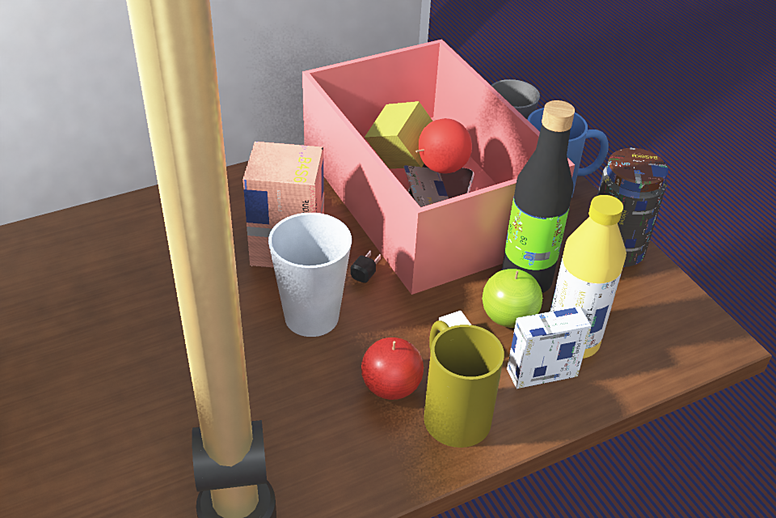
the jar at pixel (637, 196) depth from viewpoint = 1.024 metres
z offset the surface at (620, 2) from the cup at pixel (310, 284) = 2.179 metres
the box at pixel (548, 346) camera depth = 0.926 metres
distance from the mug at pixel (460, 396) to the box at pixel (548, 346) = 0.125 metres
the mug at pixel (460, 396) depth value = 0.852 metres
